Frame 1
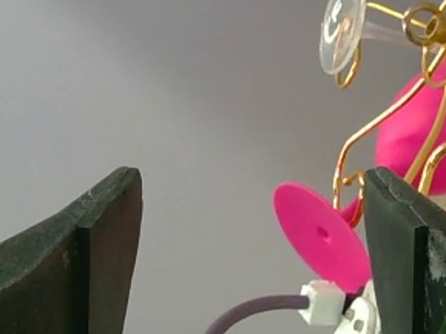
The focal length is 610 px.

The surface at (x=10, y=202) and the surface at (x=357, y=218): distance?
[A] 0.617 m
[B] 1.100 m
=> A
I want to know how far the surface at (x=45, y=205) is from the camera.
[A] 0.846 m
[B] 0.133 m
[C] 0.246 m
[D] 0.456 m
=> A
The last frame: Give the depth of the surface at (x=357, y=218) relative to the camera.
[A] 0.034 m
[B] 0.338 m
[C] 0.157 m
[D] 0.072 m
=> B
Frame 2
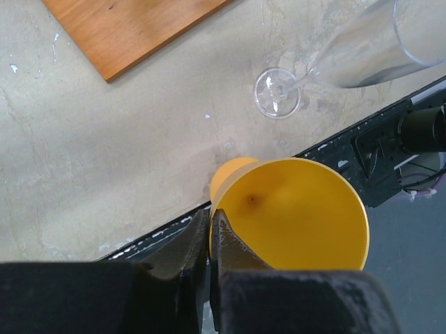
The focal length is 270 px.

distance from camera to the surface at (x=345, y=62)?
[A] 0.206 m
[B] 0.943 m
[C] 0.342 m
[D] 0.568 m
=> A
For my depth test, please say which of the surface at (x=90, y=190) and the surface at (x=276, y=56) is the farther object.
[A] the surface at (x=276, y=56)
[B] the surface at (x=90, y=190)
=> A
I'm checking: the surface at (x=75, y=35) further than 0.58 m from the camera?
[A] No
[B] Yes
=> A
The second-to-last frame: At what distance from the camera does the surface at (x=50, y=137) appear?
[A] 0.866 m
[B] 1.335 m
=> A
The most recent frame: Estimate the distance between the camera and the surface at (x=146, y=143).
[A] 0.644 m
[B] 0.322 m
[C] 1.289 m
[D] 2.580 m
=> B
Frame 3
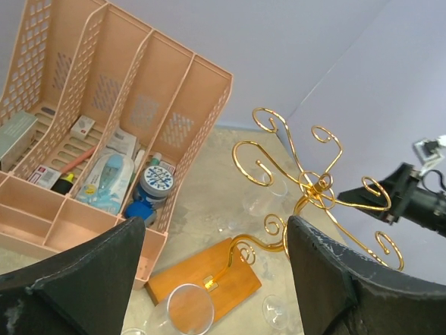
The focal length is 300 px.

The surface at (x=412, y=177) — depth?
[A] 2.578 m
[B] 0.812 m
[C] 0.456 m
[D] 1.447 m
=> C
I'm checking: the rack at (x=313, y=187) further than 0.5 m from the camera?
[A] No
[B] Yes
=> A
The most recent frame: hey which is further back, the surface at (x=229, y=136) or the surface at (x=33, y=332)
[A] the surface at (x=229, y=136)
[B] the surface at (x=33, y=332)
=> A
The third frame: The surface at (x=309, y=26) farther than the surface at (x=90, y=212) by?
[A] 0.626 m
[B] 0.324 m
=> B
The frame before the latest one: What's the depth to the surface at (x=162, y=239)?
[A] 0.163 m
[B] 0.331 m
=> B
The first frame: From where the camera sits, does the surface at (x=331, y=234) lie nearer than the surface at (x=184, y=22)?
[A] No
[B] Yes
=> B
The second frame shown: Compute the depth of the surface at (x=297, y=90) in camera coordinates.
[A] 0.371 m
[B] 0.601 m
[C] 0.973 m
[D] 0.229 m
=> A
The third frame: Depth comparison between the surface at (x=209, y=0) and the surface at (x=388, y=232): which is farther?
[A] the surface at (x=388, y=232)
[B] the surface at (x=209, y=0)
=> A
